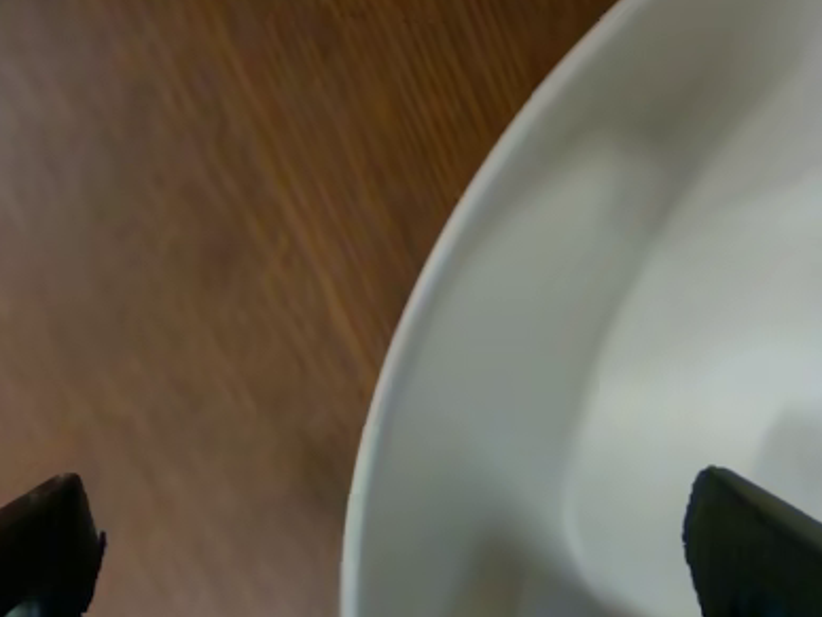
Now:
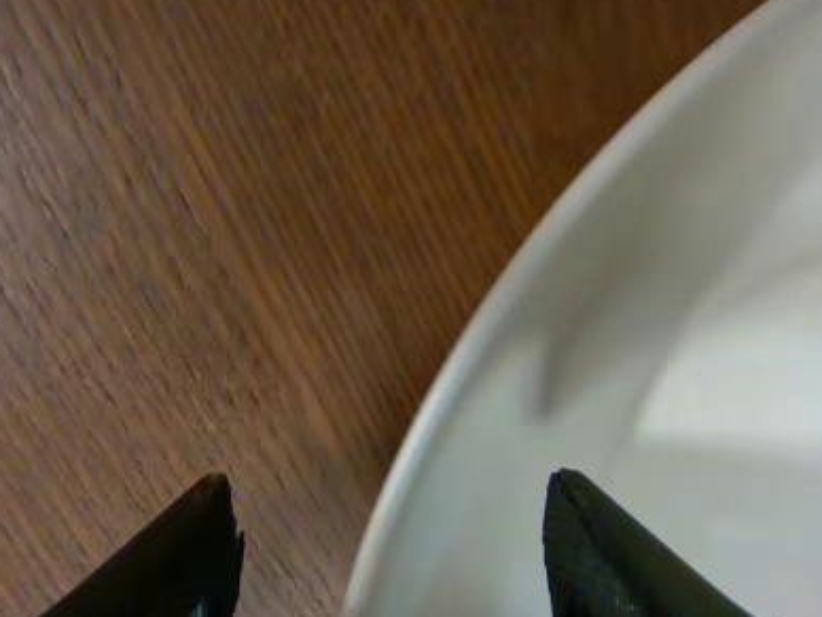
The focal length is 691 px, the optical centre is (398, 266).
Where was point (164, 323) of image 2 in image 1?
[203, 222]
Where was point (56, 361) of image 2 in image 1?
[108, 253]
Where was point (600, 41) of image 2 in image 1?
out of view
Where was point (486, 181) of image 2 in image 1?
[488, 103]
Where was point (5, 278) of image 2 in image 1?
[65, 179]
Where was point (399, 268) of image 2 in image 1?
[410, 178]
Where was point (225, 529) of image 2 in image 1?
on the gripper
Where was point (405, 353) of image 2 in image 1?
[414, 253]
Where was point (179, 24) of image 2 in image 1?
out of view
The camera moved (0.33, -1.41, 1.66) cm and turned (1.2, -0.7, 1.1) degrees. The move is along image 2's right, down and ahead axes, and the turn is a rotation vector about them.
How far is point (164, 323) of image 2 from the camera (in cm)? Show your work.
Match in image 1: (203, 222)
Lens distortion: small
Corrected for the turn = (203, 222) rotated by (-1.2, 0.7, -1.1) degrees = (212, 240)
Shift in y = 240 - 323 = -83 px
Pixels from centre = 240 - 266 = -26 px
Depth = (focal length * move down - pixels from centre * move ahead) / shift = (691 * (-1.41) - (-26) * 1.66) / (-83) = (-974.31 - (-43.16)) / (-83) = -931.15 / (-83) = 11.2 cm
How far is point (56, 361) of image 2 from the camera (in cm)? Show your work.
Match in image 1: (108, 253)
Lens distortion: small
Corrected for the turn = (108, 253) rotated by (-1.2, 0.7, -1.1) degrees = (118, 273)
Shift in y = 273 - 361 = -88 px
Pixels from centre = 273 - 266 = 7 px
Depth = (focal length * move down - pixels from centre * move ahead) / shift = (691 * (-1.41) - 7 * 1.66) / (-88) = (-974.31 - 11.62) / (-88) = -985.93 / (-88) = 11.2 cm
